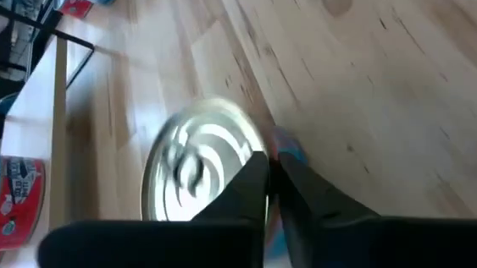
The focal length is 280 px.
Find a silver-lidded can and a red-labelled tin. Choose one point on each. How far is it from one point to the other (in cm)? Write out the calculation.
Silver-lidded can: pixel (207, 142), depth ≈ 13.2 cm
Red-labelled tin: pixel (12, 180), depth ≈ 23.2 cm
Gap in the image plane ≈ 18.7 cm
Depth gap = 23.2 - 13.2 = 10.0 cm
Total distance = sqrt(gap in the image plane^2 + depth gap^2) = sqrt(18.7^2 + 10.0^2) = 21.2 cm
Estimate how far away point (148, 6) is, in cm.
25.4
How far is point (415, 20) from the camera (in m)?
0.112
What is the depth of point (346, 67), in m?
0.127
